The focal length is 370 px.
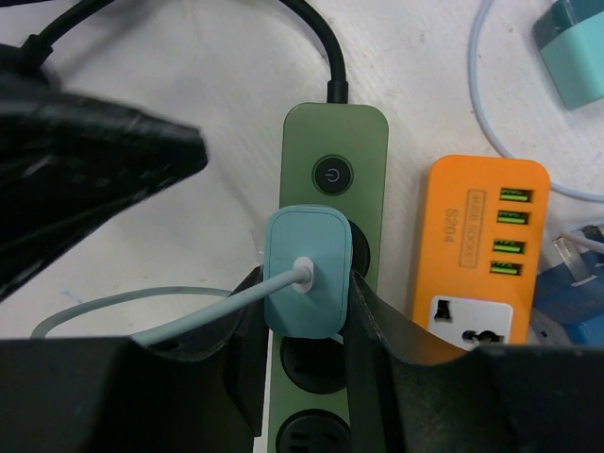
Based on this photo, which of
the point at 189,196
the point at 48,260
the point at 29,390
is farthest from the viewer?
the point at 189,196

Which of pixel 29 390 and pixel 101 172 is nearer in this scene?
pixel 29 390

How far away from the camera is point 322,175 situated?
158 mm

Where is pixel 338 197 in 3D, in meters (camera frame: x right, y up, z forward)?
(0.012, 0.015, 0.158)

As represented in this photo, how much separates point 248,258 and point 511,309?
0.13 m

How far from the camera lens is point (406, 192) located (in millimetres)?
190

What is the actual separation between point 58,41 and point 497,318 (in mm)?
280

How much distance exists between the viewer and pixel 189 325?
8.7cm

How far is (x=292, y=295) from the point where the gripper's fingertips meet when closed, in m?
0.03

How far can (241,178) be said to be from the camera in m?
0.20

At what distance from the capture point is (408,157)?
18.8 centimetres

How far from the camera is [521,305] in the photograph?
6.14 inches

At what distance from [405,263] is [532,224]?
6.2 cm

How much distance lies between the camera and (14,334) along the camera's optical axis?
240 millimetres

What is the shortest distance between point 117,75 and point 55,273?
127 millimetres

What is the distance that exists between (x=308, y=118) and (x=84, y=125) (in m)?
0.10

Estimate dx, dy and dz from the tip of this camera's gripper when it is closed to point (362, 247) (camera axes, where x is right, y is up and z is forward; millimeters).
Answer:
(24, 11, 6)

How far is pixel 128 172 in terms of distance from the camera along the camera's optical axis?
0.277 ft

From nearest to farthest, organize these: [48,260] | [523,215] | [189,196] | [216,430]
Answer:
[216,430], [48,260], [523,215], [189,196]

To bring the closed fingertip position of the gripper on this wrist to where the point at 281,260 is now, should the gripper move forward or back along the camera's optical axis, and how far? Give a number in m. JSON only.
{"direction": "back", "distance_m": 0.028}

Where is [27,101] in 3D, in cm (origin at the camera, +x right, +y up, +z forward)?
(-4.9, 2.3, 6.3)

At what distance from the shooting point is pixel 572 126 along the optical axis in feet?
0.57

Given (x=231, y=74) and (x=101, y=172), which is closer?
(x=101, y=172)

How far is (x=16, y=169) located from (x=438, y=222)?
14.3cm

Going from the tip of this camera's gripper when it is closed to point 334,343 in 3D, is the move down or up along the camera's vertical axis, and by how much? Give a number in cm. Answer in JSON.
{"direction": "down", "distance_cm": 3.0}

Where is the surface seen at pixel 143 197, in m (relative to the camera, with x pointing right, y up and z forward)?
(-0.042, 0.009, 0.094)
